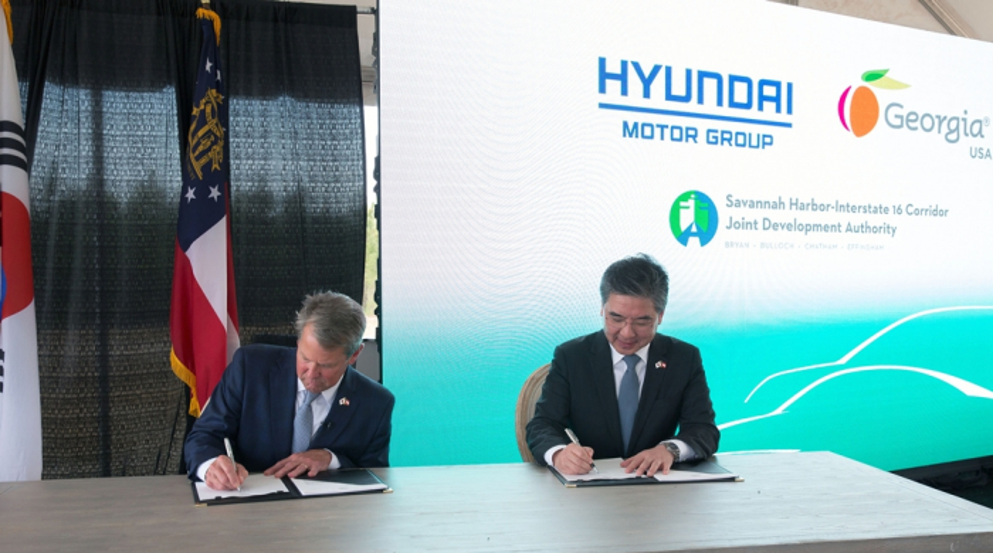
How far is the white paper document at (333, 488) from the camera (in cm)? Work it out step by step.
Endpoints: (292, 483), (386, 489)
Real size ≈ 25.0 cm
Apparent size = √((386 - 292)² + (489 - 483)²) = 94 px
Focal length ≈ 770 px
Depth = focal length · real size / apparent size = 770 · 25.0 / 94 = 204.8 cm
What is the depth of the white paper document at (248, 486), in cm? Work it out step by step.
Endpoints: (195, 491), (283, 483)
Real size ≈ 23.0 cm
Apparent size = √((283 - 195)² + (491 - 483)²) = 88 px
Depth = focal length · real size / apparent size = 770 · 23.0 / 88 = 201.2 cm
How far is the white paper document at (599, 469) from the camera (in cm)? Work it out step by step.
Endpoints: (566, 480), (646, 476)
Real size ≈ 23.2 cm
Apparent size = √((646 - 566)² + (480 - 476)²) = 80 px
Depth = focal length · real size / apparent size = 770 · 23.2 / 80 = 223.3 cm
